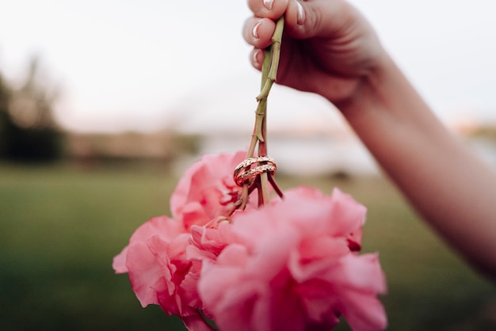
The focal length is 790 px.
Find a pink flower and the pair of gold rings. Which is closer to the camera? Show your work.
Pink flower: pixel (207, 189), depth ≈ 39.0 cm
Pair of gold rings: pixel (255, 171), depth ≈ 35.0 cm
Comparison: 35.0 < 39.0
Closer: pair of gold rings
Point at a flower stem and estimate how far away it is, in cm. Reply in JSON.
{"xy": [262, 116], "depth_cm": 36.2}
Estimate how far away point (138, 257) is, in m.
0.361
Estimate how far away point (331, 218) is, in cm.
31.4
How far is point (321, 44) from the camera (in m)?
0.519
